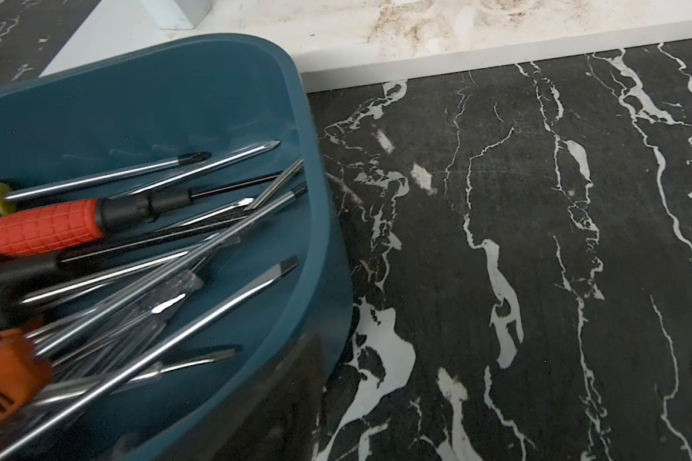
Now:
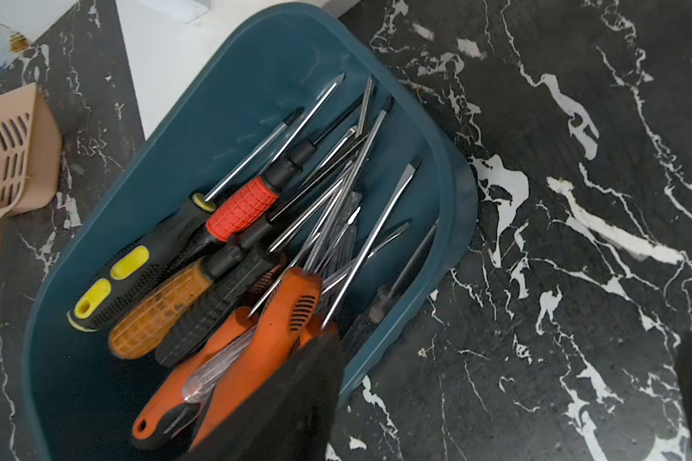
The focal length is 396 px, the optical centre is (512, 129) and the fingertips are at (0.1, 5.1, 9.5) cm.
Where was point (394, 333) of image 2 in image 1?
out of view
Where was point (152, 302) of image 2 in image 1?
out of view
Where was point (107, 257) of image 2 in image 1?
out of view
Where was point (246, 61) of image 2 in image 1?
[184, 73]
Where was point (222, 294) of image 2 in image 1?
out of view
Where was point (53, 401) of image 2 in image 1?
out of view
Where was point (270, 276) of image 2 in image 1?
out of view
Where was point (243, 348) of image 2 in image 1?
out of view
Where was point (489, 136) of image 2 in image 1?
[396, 282]
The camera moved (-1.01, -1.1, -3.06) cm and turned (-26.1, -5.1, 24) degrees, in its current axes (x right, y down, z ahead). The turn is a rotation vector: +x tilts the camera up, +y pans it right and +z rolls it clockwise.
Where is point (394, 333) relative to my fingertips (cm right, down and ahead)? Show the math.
In image 1: out of view, so can't triangulate
Depth by eye: about 17.7 cm
Right of the camera: about -5.2 cm
Down from the camera: about 8.5 cm
Offset = (right, down, depth) - fingertips = (-5.2, 8.5, 17.7) - (0.1, 5.1, 9.5) = (-5.3, 3.4, 8.2) cm
Between the fingers? no
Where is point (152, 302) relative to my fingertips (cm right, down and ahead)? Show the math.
In image 1: out of view, so can't triangulate
Depth by eye: about 22.0 cm
Right of the camera: about -20.0 cm
Down from the camera: about 9.0 cm
Offset = (right, down, depth) - fingertips = (-20.0, 9.0, 22.0) - (0.1, 5.1, 9.5) = (-20.1, 3.9, 12.5) cm
Between the fingers? no
